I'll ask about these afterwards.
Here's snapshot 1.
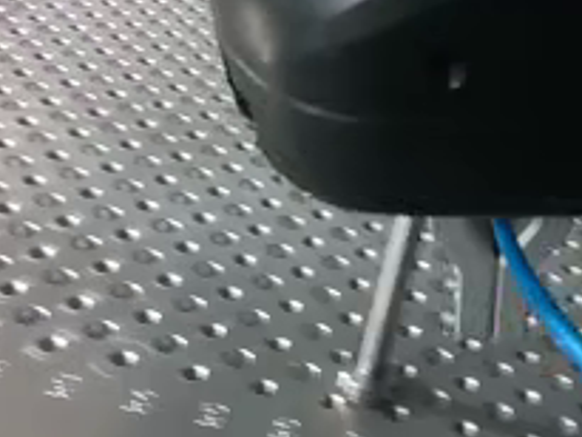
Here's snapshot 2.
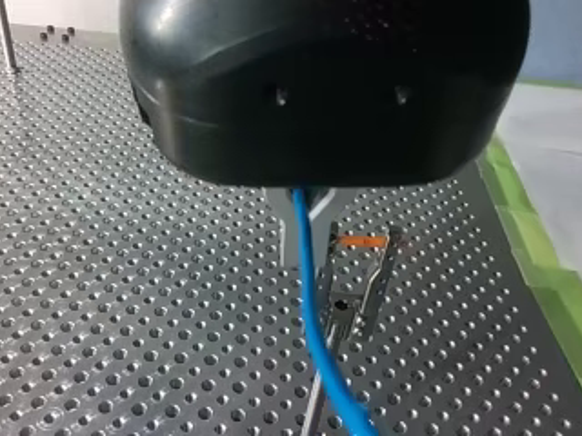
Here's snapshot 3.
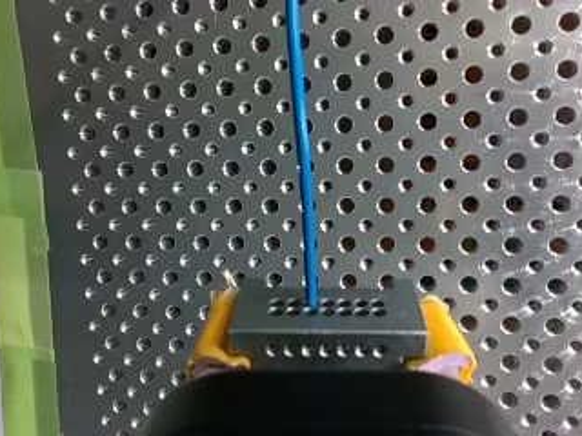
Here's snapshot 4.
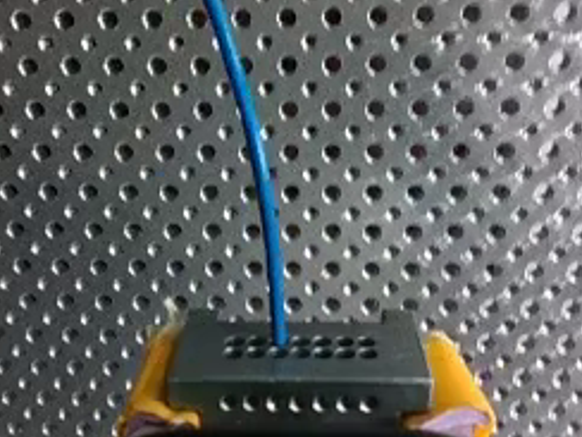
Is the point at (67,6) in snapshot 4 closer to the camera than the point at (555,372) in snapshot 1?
No.

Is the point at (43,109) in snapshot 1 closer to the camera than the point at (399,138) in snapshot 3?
No.

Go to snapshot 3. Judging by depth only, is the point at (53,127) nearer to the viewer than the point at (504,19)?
No.

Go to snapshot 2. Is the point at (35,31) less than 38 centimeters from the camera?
No.

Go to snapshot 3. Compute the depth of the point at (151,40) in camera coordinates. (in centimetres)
~28.7 centimeters.

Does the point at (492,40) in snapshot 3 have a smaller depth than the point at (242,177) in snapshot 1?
Yes.

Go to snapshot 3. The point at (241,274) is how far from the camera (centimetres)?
~30.1 centimeters.

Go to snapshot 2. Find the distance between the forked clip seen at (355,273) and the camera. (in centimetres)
~45.2 centimeters.

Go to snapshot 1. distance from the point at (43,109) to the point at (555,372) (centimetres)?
~23.0 centimeters.

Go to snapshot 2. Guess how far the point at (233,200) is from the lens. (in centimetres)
~51.3 centimeters.

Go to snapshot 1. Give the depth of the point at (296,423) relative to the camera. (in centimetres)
~23.8 centimeters.

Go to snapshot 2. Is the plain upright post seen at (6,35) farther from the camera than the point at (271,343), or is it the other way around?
The plain upright post seen at (6,35).

